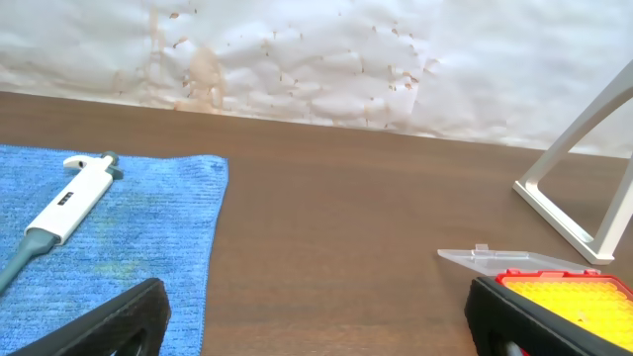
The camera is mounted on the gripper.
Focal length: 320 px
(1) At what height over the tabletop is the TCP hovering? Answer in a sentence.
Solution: To bring its tips level with the tabletop, the hand must descend 0.163 m.
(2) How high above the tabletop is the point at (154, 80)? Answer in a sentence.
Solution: Relative to the tabletop, the height of the point at (154, 80) is 0.045 m.
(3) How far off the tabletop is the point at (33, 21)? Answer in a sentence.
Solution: The point at (33, 21) is 0.113 m above the tabletop.
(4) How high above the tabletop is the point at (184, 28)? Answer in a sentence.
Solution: The point at (184, 28) is 0.133 m above the tabletop.
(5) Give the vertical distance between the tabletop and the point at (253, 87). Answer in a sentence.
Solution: The point at (253, 87) is 0.052 m above the tabletop.
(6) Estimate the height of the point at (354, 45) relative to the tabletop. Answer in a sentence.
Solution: The point at (354, 45) is 0.144 m above the tabletop.
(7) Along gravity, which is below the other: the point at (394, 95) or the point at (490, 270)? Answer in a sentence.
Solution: The one that's lower is the point at (490, 270).
